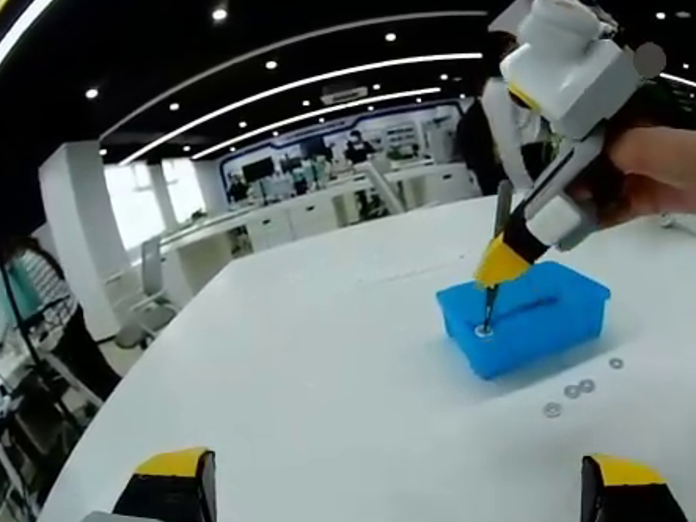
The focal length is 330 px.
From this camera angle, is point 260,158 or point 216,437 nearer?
point 216,437

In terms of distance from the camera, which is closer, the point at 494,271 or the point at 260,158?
the point at 494,271

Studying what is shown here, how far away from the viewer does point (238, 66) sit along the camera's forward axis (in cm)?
352.6

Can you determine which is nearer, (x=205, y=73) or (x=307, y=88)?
(x=205, y=73)

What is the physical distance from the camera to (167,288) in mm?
2885

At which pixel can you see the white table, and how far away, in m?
[305,374], 0.381 m

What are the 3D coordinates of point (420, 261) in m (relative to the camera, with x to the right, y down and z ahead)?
(0.142, 0.001, 0.645)

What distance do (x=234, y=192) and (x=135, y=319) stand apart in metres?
4.260

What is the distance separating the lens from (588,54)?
4.56 inches

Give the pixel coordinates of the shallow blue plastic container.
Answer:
(550, 341)

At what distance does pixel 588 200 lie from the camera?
151 mm

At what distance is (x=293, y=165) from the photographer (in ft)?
17.718

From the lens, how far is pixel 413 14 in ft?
9.781

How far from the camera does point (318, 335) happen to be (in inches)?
18.41

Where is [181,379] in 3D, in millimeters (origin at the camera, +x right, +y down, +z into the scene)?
(-269, 175, 452)

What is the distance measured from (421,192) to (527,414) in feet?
9.320

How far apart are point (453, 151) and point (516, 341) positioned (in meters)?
3.097

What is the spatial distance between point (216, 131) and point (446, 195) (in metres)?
4.774

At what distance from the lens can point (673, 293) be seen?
0.934 ft
